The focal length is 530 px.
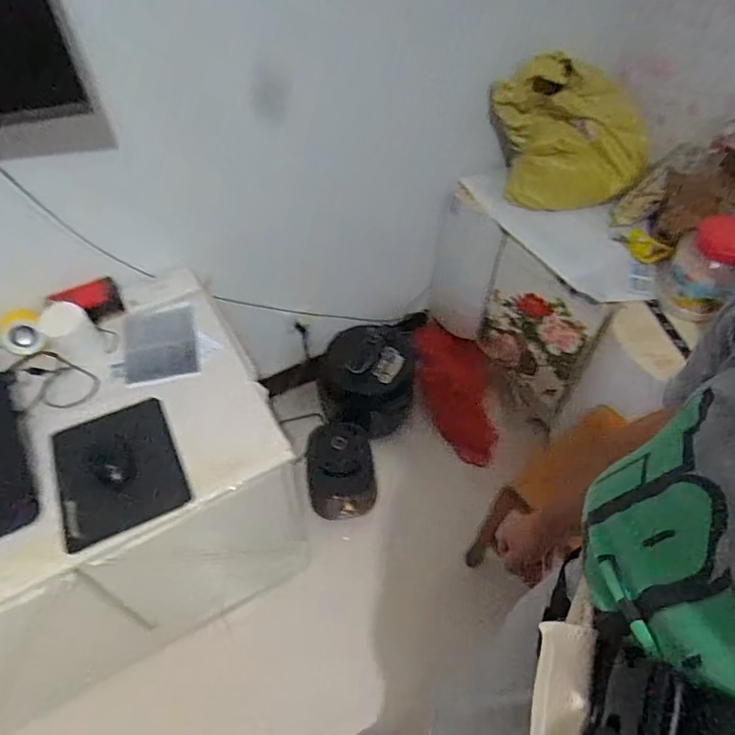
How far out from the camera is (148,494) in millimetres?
907

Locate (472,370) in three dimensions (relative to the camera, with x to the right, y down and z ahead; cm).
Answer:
(32.7, 1.0, 165.7)

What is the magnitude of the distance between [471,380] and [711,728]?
1475 millimetres

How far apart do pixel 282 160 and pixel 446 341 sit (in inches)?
28.44

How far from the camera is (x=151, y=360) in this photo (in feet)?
3.541

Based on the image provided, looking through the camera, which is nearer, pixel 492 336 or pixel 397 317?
pixel 492 336

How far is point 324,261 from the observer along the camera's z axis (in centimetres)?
158.3

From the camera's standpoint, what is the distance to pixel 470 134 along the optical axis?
1287 millimetres

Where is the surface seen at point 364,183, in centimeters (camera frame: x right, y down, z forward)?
(-0.9, -47.6, 137.8)

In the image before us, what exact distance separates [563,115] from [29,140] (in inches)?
45.44

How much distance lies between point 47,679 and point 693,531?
1.330 metres

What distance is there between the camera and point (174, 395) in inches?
40.70

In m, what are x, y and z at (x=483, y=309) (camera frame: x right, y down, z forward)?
(0.341, -0.170, 1.572)

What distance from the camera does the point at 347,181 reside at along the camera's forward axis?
136.4cm

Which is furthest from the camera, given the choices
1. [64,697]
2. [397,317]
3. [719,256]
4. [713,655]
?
[397,317]

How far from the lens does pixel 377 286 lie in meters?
1.680

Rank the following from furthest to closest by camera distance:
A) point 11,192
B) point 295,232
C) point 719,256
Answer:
point 295,232 → point 719,256 → point 11,192

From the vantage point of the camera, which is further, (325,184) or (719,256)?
(325,184)

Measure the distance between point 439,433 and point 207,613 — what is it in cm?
80.5

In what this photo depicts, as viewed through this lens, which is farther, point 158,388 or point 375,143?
point 375,143

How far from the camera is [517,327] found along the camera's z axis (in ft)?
4.878

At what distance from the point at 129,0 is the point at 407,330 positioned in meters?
1.085

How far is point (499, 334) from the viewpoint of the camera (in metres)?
1.569
